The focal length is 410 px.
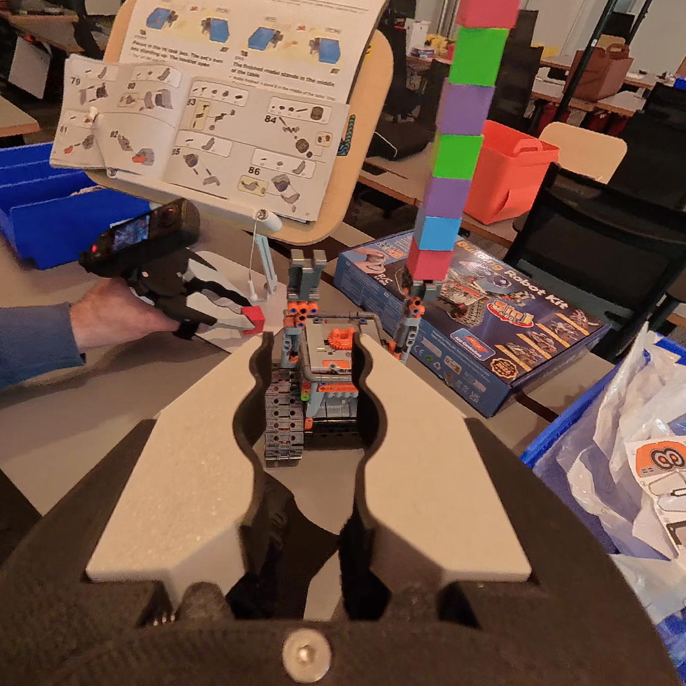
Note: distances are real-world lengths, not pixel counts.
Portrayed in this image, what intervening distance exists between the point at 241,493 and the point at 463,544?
0.129 ft

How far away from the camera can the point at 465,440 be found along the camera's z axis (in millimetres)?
88

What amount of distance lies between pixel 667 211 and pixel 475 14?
3.945ft

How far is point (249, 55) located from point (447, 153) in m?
0.32

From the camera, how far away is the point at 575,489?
1.167ft

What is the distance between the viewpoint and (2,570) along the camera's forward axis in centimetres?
5.5

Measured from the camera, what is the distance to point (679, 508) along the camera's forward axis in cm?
35.4

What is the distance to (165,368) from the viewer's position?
19.11 inches

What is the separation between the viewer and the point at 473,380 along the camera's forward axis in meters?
0.50

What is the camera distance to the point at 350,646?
4.7cm

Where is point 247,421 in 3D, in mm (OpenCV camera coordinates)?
(-23, 20, 94)

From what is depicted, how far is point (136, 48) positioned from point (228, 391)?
564mm

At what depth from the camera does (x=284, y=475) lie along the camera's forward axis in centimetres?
40.4

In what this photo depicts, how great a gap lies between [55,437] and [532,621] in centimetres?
47.4

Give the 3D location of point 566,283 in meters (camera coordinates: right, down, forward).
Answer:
(0.767, -0.190, 1.503)

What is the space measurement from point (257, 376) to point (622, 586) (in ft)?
0.28

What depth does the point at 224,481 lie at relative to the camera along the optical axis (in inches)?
2.89

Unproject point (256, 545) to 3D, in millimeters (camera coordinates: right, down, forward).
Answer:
(-16, 38, 71)
